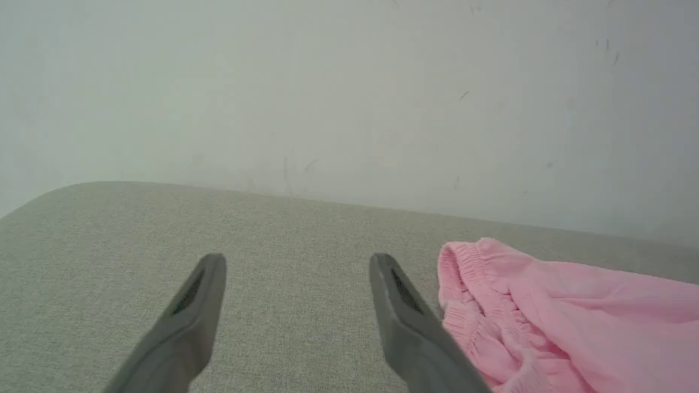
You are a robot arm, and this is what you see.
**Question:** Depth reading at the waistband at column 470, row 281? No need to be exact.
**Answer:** 29 cm

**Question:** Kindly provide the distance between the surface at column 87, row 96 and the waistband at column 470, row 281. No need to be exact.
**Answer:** 59 cm

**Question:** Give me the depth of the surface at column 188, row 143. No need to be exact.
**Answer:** 56 cm

